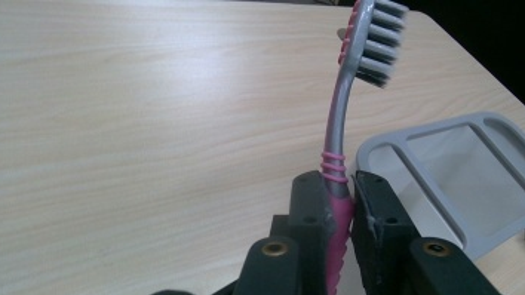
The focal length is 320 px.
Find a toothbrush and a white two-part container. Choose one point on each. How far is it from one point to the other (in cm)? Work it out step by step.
Toothbrush: at (371, 42), depth: about 9.4 cm
White two-part container: at (472, 175), depth: about 24.4 cm
Difference in the image plane: about 11.3 cm
Depth difference = 24.4 - 9.4 = 15.0 cm
Distance = sqrt(difference in the image plane^2 + depth difference^2) = sqrt(11.3^2 + 15.0^2) = 18.8 cm
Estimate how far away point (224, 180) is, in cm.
26.0
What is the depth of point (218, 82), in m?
0.32
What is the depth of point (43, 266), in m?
0.19
